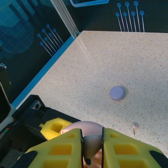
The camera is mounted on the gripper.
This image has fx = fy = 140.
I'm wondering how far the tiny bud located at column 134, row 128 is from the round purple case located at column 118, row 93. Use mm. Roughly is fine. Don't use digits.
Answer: one hundred nineteen millimetres
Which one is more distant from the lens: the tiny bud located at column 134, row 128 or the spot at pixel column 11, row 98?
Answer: the spot at pixel column 11, row 98
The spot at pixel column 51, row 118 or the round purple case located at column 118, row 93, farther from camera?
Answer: the round purple case located at column 118, row 93
